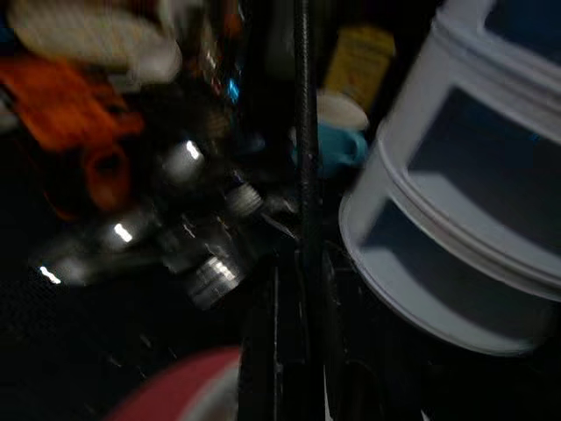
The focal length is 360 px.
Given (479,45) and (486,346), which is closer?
(479,45)

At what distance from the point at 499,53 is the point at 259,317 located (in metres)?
0.216

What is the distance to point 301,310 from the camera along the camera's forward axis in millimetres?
76

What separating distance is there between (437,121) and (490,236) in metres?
0.092

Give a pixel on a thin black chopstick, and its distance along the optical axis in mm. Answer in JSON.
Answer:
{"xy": [302, 132], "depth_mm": 103}

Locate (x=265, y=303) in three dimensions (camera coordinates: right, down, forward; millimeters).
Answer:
(-4, 21, 78)

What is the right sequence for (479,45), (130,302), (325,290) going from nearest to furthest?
(325,290) < (479,45) < (130,302)

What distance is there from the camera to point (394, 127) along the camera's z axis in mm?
304

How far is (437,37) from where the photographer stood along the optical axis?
10.01 inches

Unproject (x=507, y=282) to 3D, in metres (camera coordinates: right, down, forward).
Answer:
(0.164, 0.056, 0.257)

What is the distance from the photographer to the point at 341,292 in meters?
0.077

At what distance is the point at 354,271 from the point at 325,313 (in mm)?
12

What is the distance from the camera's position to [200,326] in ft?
0.978

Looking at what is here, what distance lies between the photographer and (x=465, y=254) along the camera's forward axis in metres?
0.260

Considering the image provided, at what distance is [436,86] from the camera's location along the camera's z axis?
0.254 metres

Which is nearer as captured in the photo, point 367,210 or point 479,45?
point 479,45

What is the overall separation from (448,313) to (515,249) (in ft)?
0.343

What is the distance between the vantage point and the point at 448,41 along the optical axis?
0.241 m
